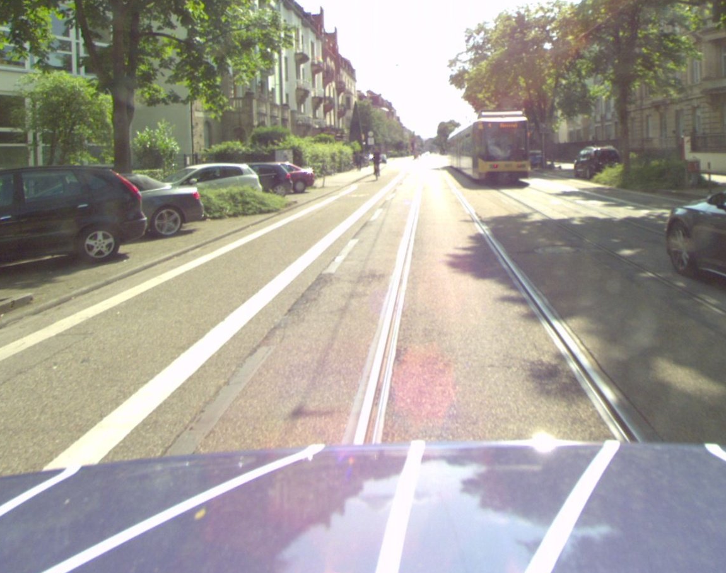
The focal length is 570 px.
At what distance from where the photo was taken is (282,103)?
162 ft

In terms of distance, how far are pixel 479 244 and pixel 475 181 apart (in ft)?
63.7

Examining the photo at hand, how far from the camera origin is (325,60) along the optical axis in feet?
202

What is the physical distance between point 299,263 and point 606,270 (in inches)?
184

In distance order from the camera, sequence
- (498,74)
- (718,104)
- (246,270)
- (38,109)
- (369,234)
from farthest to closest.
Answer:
(498,74) > (718,104) > (38,109) > (369,234) > (246,270)

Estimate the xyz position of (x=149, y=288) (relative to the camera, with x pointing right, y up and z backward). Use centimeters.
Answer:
(-289, 4, -844)

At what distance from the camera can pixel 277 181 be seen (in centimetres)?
2191

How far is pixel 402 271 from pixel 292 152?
24012 mm

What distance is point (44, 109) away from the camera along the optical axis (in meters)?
19.6

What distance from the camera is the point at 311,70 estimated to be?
60.5m

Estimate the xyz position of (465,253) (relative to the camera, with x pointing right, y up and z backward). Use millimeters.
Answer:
(1718, 538, -9376)

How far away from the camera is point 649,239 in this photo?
9.82 metres

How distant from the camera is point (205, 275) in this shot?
916cm

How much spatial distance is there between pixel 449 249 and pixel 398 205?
8.52 metres

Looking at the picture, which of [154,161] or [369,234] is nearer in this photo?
[369,234]

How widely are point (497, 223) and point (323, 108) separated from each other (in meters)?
59.5

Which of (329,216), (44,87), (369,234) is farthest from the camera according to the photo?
(44,87)

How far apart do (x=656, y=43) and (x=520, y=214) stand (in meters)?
14.6

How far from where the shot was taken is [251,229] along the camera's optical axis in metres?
14.2

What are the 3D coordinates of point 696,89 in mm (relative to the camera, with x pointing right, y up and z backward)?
(23335, 13311, -36040)

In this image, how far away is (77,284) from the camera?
8.85 metres

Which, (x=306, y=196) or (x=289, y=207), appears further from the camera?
(x=306, y=196)

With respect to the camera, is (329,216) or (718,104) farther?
(718,104)
